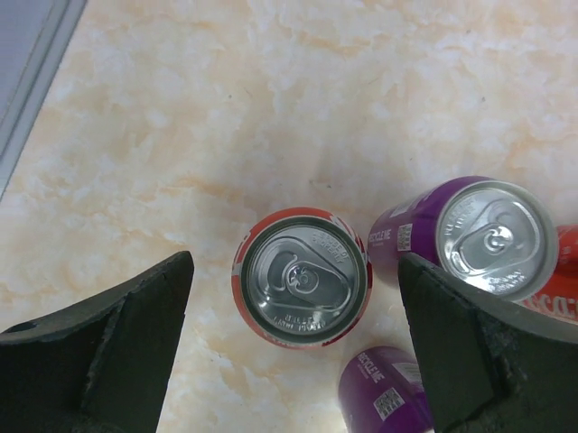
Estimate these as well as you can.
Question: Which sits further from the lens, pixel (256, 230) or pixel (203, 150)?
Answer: Pixel (203, 150) lies farther out.

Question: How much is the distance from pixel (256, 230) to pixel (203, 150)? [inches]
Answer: Just about 5.6 inches.

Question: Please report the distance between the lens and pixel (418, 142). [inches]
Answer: About 10.8 inches.

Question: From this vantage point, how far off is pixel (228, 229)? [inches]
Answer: I'd say 10.4 inches.

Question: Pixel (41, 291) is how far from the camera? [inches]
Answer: It's about 10.1 inches away.

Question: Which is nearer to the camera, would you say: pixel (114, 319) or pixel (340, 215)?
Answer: Closer: pixel (114, 319)

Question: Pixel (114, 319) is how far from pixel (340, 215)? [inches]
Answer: I get 7.8 inches.

